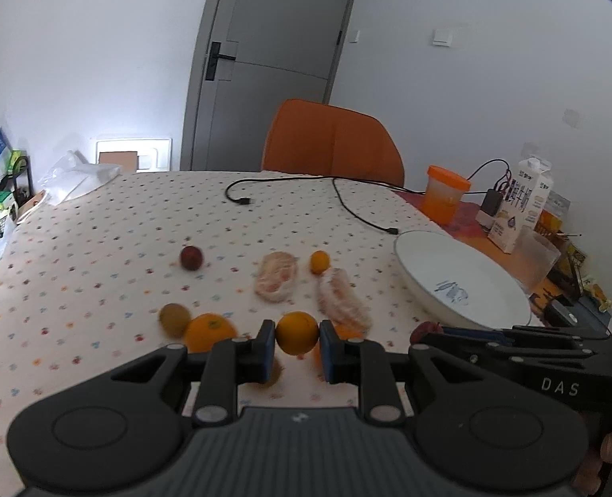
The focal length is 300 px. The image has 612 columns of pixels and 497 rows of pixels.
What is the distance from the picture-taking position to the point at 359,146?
35.25 inches

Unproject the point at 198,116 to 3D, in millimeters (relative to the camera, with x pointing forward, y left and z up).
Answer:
(1502, 609, 757)

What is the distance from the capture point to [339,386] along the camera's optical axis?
0.207 meters

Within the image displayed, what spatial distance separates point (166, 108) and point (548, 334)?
1790 mm

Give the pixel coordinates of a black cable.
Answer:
(348, 210)

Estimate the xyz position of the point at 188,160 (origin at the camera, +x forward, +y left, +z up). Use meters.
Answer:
(1.613, 0.693, 0.530)

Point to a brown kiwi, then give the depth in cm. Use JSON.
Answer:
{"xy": [174, 319], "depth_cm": 20.2}

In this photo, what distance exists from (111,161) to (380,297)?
65.60 inches

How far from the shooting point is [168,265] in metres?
0.282

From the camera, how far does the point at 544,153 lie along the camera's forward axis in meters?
0.676

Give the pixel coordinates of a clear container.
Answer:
(540, 258)

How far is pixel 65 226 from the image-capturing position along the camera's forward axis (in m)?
0.287

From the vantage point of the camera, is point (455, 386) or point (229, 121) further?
point (229, 121)

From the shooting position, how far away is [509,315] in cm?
30.4

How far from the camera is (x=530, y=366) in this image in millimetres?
96

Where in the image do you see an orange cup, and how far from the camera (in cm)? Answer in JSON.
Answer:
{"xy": [444, 194], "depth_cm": 56.4}

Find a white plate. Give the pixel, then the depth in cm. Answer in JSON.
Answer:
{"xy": [430, 266], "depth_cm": 38.4}

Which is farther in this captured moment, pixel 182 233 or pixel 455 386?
pixel 182 233

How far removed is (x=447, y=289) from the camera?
35.2 cm

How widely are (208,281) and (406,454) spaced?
25.9cm

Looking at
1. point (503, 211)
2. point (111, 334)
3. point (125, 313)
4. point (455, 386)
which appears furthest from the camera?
point (503, 211)

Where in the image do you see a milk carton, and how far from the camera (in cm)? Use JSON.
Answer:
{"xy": [522, 206], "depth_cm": 51.1}

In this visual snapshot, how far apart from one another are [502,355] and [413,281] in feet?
0.579
